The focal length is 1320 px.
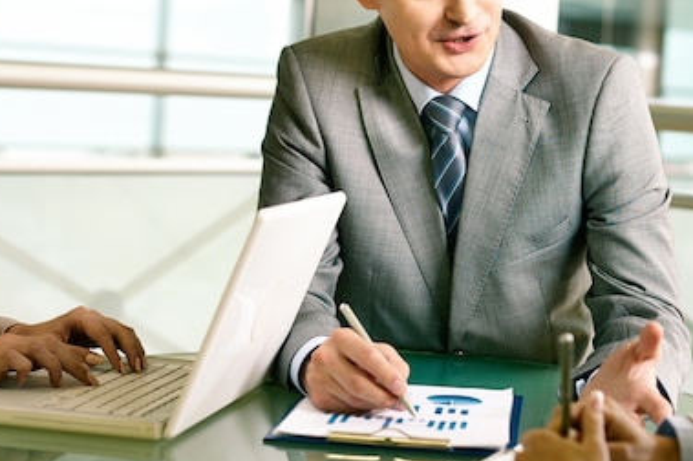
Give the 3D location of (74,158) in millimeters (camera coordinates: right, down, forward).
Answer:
(-838, -223, 4106)

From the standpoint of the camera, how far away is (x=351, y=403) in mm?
1607

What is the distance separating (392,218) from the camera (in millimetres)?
2159

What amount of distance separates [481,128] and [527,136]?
0.08 m

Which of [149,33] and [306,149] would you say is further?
[149,33]

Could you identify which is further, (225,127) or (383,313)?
(225,127)

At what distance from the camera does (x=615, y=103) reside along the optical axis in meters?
2.17

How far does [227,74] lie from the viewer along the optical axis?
4028 millimetres

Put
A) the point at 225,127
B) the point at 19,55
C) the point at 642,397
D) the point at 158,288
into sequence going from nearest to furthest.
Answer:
the point at 642,397, the point at 158,288, the point at 225,127, the point at 19,55

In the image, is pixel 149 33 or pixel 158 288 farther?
pixel 149 33

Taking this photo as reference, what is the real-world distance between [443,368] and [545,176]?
386 millimetres

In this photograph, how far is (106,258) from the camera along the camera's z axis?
465 centimetres

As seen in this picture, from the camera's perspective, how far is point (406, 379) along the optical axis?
1.68 meters

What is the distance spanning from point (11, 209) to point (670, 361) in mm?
2834

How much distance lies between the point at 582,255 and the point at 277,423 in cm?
80

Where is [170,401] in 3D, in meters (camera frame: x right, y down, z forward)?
(-0.21, 0.21, 1.62)

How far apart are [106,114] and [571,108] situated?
4394 millimetres

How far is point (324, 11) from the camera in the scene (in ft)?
14.8

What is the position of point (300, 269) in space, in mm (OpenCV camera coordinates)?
(-57, 49, 1665)

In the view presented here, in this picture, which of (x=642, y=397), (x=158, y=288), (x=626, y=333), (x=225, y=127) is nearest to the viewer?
(x=642, y=397)

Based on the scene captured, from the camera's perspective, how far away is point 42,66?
3.52 meters

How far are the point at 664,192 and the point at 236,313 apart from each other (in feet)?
3.18

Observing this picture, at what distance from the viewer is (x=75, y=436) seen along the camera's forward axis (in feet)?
4.93
